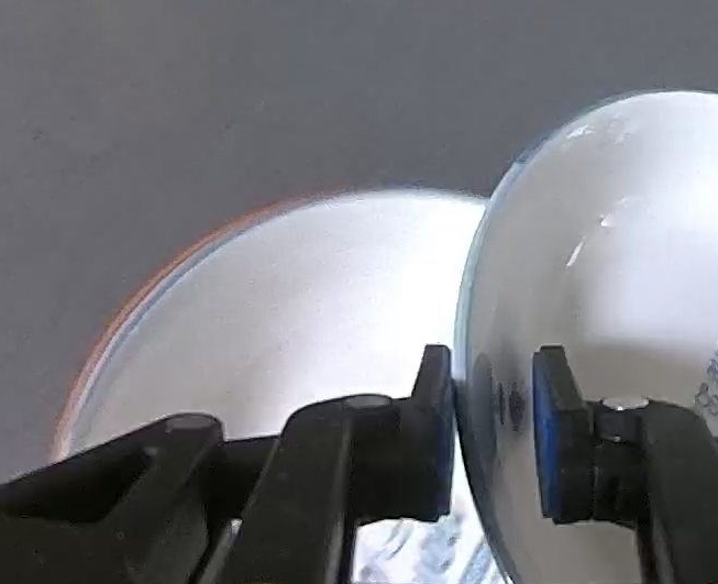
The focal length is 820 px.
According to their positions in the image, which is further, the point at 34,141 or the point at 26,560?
the point at 34,141

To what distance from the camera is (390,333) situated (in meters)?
0.256

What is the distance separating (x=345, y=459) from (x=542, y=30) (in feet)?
0.903

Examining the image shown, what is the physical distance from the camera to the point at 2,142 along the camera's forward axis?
240mm

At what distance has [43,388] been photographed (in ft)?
0.747

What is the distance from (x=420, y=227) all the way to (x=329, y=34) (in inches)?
3.57

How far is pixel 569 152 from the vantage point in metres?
0.174

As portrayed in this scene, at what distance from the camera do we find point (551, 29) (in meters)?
0.327

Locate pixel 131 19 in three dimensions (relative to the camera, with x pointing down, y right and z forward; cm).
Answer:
(-9.1, -8.2, 26.5)

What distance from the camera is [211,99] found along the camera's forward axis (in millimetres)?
268

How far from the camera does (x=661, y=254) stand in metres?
0.192

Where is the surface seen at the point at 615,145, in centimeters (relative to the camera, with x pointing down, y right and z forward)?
(-3.4, 6.0, 18.2)

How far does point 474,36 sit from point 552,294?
0.548ft

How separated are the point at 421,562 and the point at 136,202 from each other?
0.461 ft

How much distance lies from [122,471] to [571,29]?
0.298 metres

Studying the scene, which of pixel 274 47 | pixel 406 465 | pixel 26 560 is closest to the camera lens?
pixel 26 560

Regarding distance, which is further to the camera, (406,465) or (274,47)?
(274,47)

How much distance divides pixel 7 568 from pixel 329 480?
0.116 ft

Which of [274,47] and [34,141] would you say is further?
[274,47]

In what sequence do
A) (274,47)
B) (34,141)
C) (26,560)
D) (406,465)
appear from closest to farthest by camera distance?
(26,560), (406,465), (34,141), (274,47)

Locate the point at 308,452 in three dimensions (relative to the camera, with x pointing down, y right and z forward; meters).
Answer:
(0.019, -0.006, 0.094)

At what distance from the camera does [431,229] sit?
0.815 feet

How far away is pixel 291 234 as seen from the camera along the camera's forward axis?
0.761 feet
